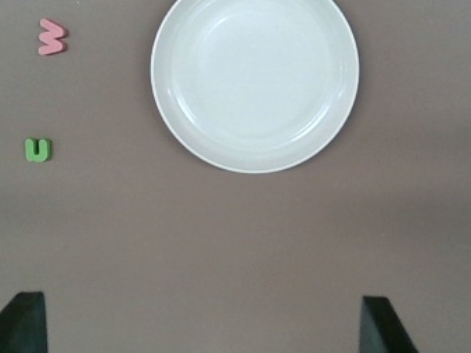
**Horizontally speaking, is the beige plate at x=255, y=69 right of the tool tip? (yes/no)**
yes

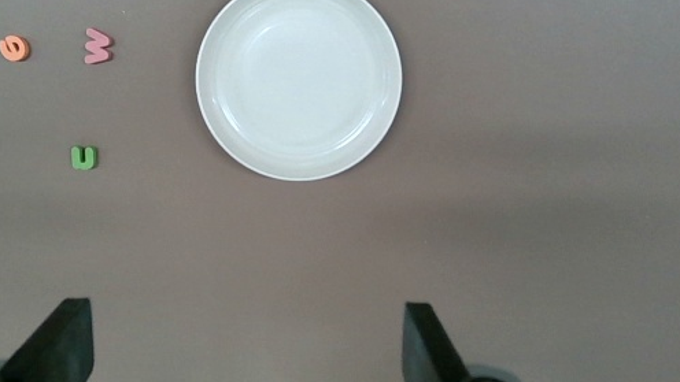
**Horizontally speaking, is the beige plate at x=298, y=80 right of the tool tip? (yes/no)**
yes

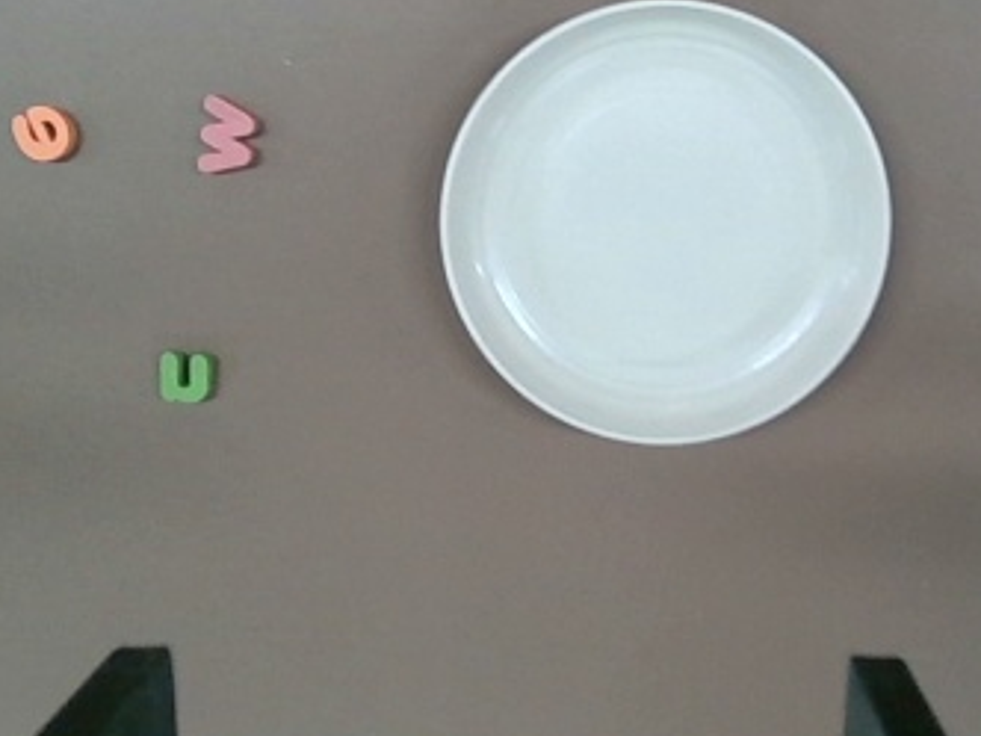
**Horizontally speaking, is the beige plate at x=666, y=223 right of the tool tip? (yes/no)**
yes

